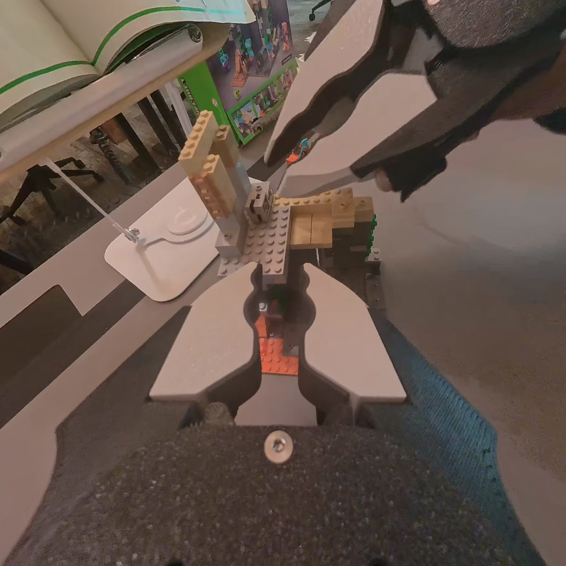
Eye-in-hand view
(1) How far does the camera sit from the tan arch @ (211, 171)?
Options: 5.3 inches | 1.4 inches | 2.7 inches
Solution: 5.3 inches
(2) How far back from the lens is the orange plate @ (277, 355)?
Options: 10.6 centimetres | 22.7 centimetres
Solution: 22.7 centimetres
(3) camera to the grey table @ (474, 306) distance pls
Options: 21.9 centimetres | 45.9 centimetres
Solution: 21.9 centimetres
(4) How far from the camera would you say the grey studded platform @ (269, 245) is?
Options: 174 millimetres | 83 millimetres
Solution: 174 millimetres
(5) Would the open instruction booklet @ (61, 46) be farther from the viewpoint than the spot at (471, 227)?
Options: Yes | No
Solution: No
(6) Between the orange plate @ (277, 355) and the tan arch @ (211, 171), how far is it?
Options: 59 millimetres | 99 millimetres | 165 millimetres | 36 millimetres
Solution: 165 millimetres
